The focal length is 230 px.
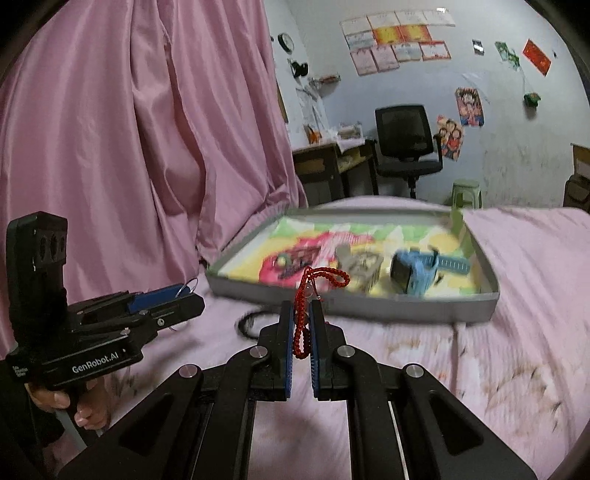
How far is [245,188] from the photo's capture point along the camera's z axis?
888 millimetres

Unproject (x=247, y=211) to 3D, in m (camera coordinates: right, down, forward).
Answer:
(-0.193, -0.151, 0.883)

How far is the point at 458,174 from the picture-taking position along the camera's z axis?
1585 millimetres

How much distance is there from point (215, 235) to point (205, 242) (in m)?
0.07

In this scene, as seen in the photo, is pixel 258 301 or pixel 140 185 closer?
pixel 258 301

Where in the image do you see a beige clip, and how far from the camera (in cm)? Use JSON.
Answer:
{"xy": [356, 264], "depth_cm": 24.5}

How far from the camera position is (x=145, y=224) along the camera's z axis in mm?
464

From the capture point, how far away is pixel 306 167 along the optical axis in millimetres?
1073

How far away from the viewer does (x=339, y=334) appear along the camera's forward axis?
0.09m

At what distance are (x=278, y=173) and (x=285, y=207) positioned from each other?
6.69 inches

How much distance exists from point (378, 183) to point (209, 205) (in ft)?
5.93

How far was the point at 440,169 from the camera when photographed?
1247 mm

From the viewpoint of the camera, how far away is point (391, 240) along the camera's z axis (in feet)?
1.11

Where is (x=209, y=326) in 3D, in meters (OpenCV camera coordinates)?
(-0.092, 0.082, 0.218)

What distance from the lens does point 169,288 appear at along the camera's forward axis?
17.3 cm

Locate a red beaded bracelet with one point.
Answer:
(308,295)

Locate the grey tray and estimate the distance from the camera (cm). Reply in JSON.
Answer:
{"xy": [406, 310], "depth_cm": 18.5}

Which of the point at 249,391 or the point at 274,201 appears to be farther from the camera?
the point at 274,201

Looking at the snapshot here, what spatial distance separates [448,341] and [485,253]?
0.13 m

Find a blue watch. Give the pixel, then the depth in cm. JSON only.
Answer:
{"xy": [417, 275], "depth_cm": 19.7}

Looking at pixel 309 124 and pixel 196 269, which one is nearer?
pixel 196 269
